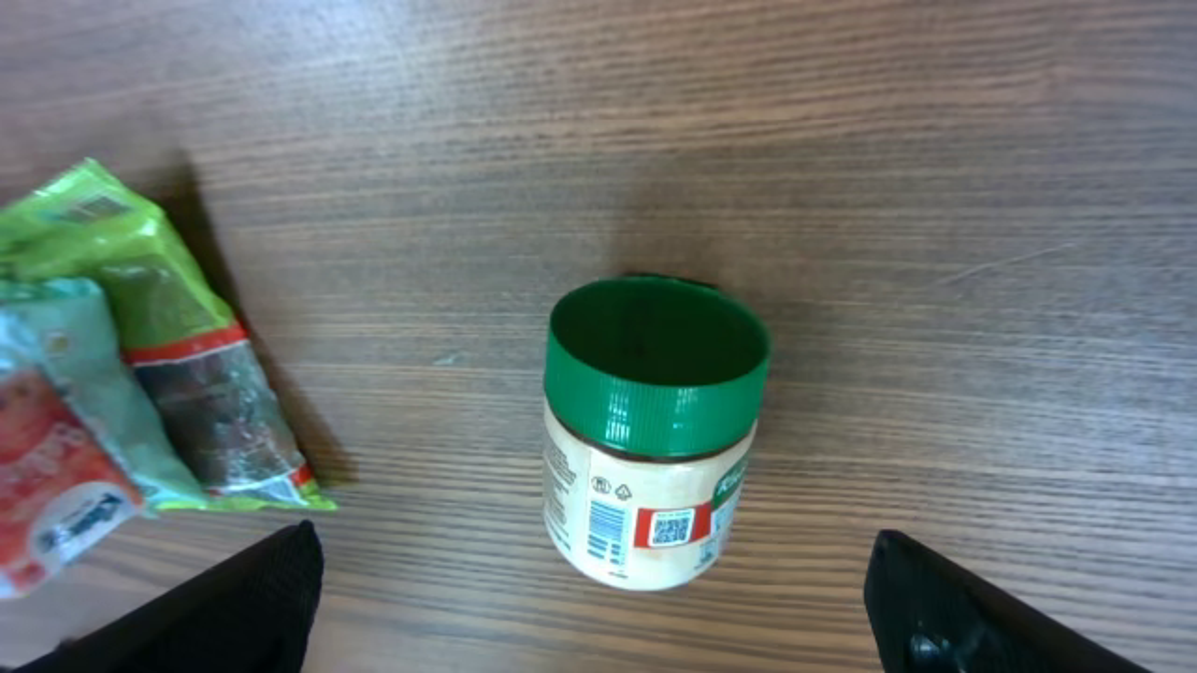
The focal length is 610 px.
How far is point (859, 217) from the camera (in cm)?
18.5
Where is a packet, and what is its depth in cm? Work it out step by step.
Position in the image: (81, 230)
Endpoints: (47, 185), (264, 505)
Span in pixels = √((264 - 47)² + (505 - 185)²) = 387 px
True span ≈ 16.2 cm
Depth = focal length · true span / span in pixels = 610 · 16.2 / 387 = 25.5 cm
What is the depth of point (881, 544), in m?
0.090
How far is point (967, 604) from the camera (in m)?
0.070
